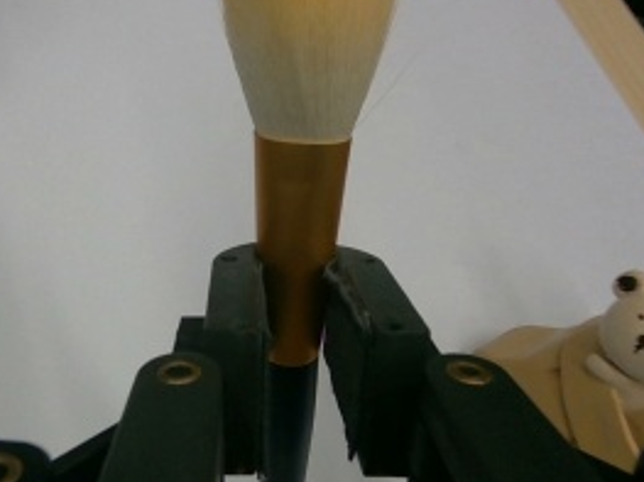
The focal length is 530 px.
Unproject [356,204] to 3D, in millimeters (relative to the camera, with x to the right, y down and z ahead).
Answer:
(16, -18, 273)

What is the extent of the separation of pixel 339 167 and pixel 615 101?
1.190ft

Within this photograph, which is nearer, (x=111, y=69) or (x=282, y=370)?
(x=282, y=370)

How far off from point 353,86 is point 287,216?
2.1cm

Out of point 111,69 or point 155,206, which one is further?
point 111,69

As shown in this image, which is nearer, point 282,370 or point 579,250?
point 282,370

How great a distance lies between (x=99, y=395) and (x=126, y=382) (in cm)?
1.1

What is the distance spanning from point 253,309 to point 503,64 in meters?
0.334

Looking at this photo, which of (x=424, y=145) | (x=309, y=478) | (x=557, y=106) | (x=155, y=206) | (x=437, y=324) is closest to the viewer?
(x=309, y=478)

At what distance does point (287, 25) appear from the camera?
0.069m

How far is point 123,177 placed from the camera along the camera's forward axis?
23.6cm

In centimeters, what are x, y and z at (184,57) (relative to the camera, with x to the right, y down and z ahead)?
(-7.3, -9.7, 27.8)

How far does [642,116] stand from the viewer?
1.306 ft

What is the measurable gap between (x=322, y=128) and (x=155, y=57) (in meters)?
0.229

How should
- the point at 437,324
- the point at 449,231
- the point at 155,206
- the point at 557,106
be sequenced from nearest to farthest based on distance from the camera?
the point at 155,206 < the point at 437,324 < the point at 449,231 < the point at 557,106

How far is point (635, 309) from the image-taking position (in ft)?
0.556

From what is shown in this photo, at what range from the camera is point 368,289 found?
82mm

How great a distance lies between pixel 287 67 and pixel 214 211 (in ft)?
0.587

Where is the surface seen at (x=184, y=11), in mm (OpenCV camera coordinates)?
(-77, -128, 292)

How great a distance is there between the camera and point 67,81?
247mm

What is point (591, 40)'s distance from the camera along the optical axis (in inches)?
16.21

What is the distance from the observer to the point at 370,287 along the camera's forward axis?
0.083 m

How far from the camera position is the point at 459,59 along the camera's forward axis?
34.8 cm
